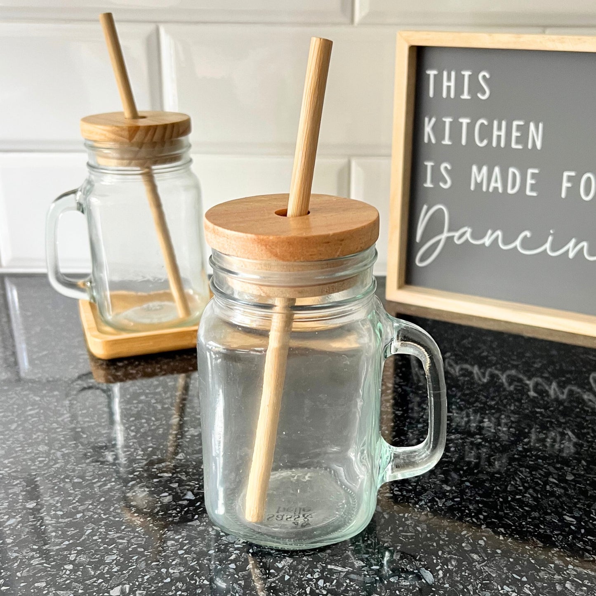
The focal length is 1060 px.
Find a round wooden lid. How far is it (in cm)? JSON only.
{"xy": [291, 234], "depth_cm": 43.0}
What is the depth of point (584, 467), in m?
0.534
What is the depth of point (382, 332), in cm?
48.7
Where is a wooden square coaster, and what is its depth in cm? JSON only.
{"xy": [130, 341], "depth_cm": 64.6}
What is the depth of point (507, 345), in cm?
67.0
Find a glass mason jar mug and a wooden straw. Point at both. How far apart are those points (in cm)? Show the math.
Glass mason jar mug: at (310, 400), depth ~ 49.2 cm
Wooden straw: at (283, 306), depth ~ 45.2 cm
Difference across the image ~ 4.6 cm
Depth difference = 49.2 - 45.2 = 4.0 cm
Straight-line distance = sqrt(difference across the image**2 + depth difference**2) = sqrt(4.6**2 + 4.0**2) = 6.1 cm
